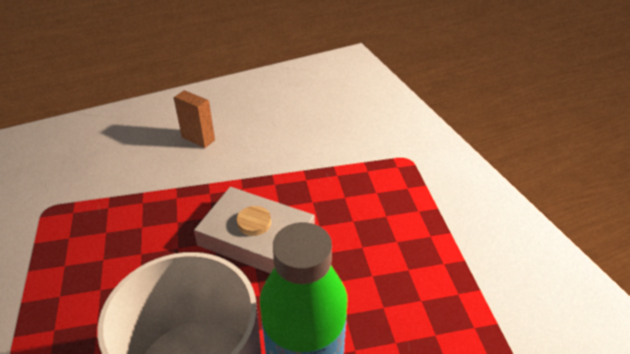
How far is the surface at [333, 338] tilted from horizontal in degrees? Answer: About 90°
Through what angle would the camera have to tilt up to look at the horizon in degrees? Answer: About 43°
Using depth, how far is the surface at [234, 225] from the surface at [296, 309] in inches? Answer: About 8 inches
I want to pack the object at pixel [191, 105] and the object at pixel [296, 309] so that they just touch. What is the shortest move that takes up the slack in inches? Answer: About 10 inches
